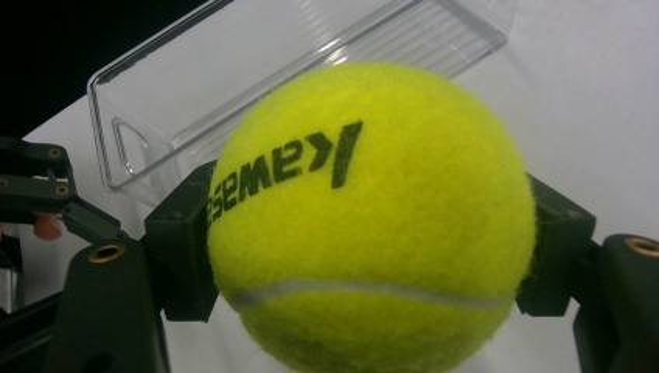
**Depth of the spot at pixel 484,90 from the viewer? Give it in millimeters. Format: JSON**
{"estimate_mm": 220}

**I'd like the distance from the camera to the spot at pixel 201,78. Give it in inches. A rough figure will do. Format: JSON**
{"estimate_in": 10}

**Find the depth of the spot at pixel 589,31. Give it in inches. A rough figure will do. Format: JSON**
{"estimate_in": 9}

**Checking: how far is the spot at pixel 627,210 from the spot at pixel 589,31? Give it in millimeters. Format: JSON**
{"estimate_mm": 124}

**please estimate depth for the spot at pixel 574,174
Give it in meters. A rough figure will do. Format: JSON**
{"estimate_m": 0.18}

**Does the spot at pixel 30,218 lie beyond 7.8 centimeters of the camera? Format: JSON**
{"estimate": true}

